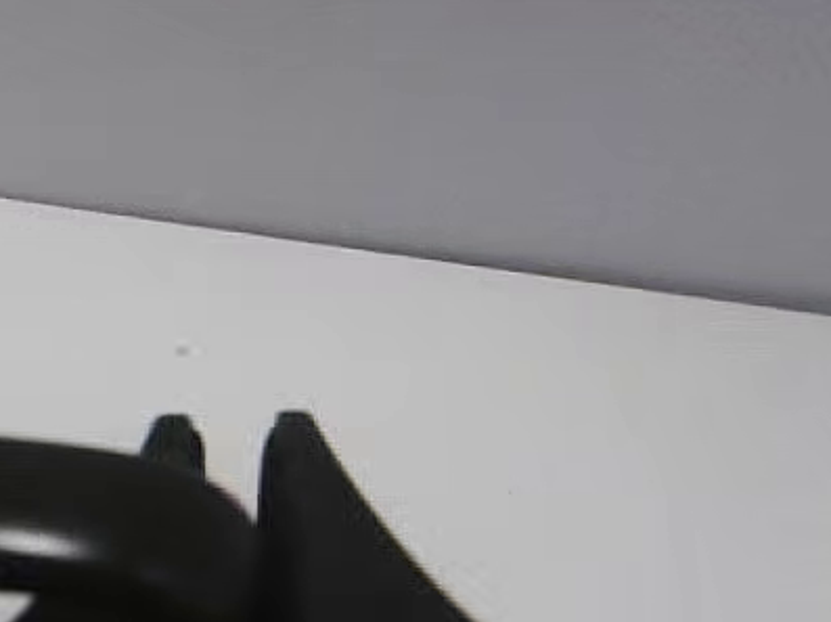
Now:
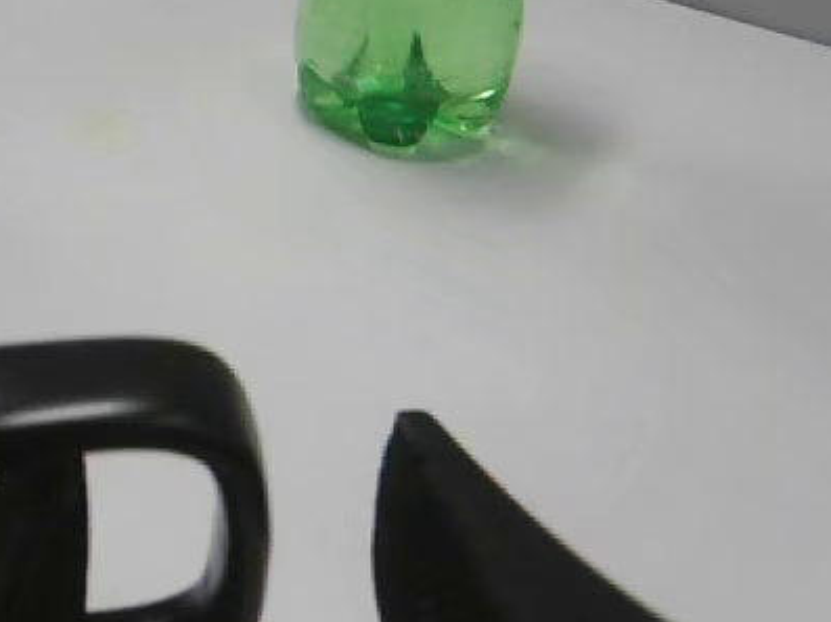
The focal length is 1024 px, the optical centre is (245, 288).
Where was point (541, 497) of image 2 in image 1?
out of view
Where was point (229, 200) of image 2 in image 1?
out of view
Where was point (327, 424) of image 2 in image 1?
out of view
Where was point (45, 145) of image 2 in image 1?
out of view
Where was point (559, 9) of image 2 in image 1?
out of view
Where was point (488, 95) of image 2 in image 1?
out of view
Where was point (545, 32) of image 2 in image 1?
out of view
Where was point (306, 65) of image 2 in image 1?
out of view
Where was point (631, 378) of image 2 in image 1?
out of view
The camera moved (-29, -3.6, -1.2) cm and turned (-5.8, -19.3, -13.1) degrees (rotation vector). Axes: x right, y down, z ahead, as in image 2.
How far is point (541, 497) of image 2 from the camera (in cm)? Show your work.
In image 1: out of view, so can't triangulate
Estimated depth ~ 18.2 cm
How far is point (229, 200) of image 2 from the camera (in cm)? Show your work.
In image 1: out of view, so can't triangulate
Estimated depth ~ 25.2 cm
